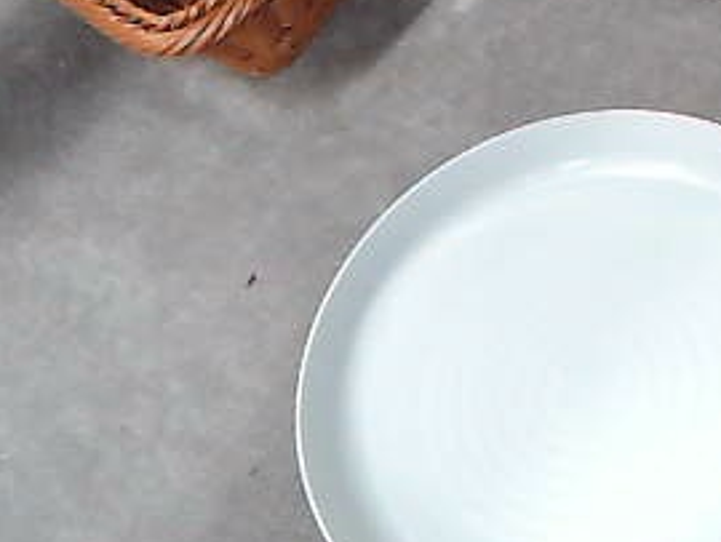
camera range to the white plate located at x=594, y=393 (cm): 37
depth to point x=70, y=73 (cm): 56
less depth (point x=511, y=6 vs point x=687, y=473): point x=687, y=473
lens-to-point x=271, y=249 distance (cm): 46
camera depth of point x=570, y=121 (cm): 41
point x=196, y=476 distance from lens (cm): 43
